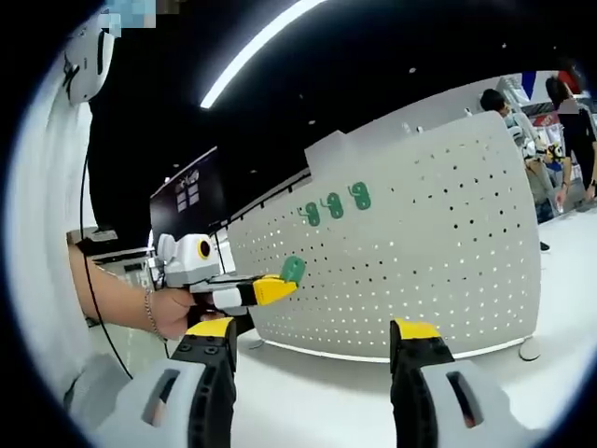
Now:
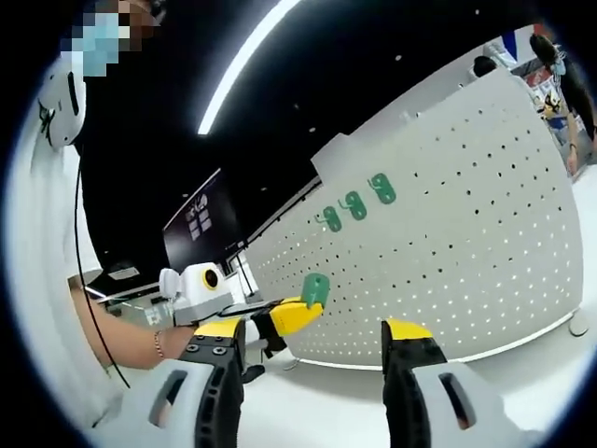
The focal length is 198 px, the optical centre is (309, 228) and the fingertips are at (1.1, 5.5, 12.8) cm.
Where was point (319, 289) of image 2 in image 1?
[296, 270]
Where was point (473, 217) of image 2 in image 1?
[438, 235]
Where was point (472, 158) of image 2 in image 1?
[445, 185]
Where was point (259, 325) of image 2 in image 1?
[242, 293]
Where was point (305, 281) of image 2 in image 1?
[285, 261]
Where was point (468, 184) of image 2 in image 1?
[438, 206]
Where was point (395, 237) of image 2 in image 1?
[366, 239]
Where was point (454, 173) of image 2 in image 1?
[426, 195]
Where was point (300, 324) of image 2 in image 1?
[276, 297]
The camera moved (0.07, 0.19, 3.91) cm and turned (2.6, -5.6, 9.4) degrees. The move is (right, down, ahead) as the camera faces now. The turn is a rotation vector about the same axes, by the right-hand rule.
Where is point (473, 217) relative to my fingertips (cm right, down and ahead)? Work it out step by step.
Same point in image 1: (438, 235)
Lens distortion: too large to triangulate
Depth by eye ≈ 18.1 cm
Right of the camera ≈ 20.1 cm
Down from the camera ≈ -1.4 cm
Offset = (right, down, depth) - fingertips = (20.1, -1.4, 18.1) - (1.1, 5.5, 12.8) = (19.0, -6.9, 5.3) cm
Between the fingers? no
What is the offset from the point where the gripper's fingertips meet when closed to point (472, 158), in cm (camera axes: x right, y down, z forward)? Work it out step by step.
Same point in image 1: (445, 185)
Lens distortion: too large to triangulate
Depth by eye ≈ 16.7 cm
Right of the camera ≈ 19.7 cm
Down from the camera ≈ -8.6 cm
Offset = (right, down, depth) - fingertips = (19.7, -8.6, 16.7) - (1.1, 5.5, 12.8) = (18.6, -14.1, 3.9) cm
Between the fingers? no
